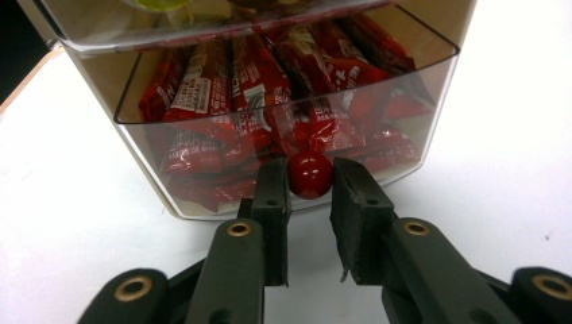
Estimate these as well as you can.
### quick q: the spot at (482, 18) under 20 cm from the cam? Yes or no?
No

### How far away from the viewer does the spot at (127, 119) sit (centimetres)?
10.2 cm

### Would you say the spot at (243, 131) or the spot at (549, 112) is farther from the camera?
The spot at (549, 112)

